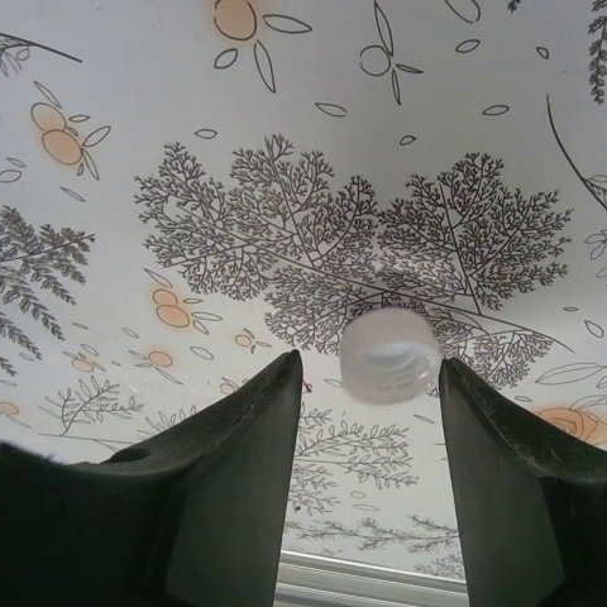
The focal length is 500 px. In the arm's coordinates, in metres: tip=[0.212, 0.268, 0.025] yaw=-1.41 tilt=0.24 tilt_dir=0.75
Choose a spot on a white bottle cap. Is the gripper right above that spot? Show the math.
White bottle cap: pixel (391, 357)
Going straight down, the gripper lands at: (371, 355)
Error right in the picture ≈ 0.006 m
Error up in the picture ≈ 0.000 m
Picture right, in the arm's axes = (cos(yaw), sin(yaw)) = (cos(-1.41), sin(-1.41)) = (0.160, -0.987)
Picture up, in the arm's axes = (-sin(yaw), cos(yaw)) = (0.987, 0.160)
Move = error right * picture right + error up * picture up = 0.006 * (0.160, -0.987) + 0.000 * (0.987, 0.160) = (0.001, -0.006) m
Goal = tip + move = (0.212, 0.268) + (0.001, -0.006) = (0.213, 0.262) m
Distance to move = sqrt(0.001^2 + (-0.006)^2) = 0.006 m
Lined up (within 0.02 m)? 0.006 < 0.02, so yes
